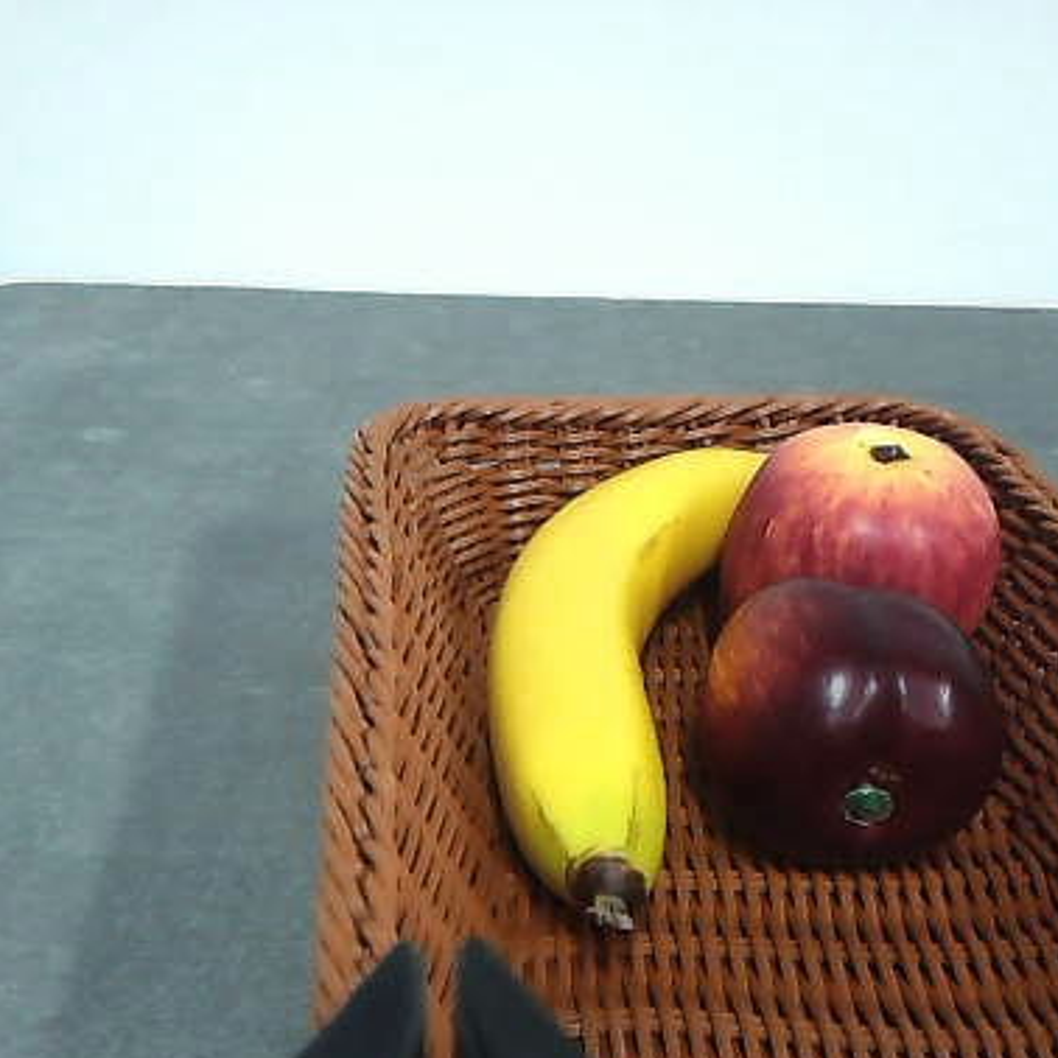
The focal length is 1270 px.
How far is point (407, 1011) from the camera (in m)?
0.10
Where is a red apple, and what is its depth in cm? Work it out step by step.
Location: (871, 505)
Opposite edges: (736, 510), (998, 534)
Apparent size = √((998 - 736)² + (534 - 510)²) = 263 px
Real size ≈ 6.6 cm
Distance from the camera = focal length × real size / apparent size = 1270 × 6.6 / 263 = 31.9 cm
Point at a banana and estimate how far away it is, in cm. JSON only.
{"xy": [583, 594], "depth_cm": 32.1}
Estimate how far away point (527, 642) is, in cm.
30.6
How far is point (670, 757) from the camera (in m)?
0.33
